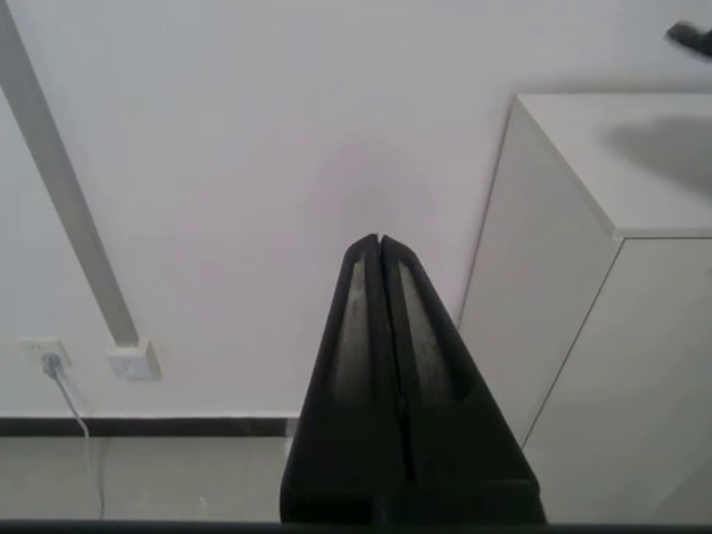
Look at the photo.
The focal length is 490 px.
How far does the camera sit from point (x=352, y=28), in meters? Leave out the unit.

0.492

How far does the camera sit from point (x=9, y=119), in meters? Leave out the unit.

0.523

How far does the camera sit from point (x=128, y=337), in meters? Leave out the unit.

0.751

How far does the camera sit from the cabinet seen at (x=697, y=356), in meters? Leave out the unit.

0.450

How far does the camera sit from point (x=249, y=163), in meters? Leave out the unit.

0.579

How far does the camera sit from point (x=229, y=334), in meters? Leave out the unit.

0.771

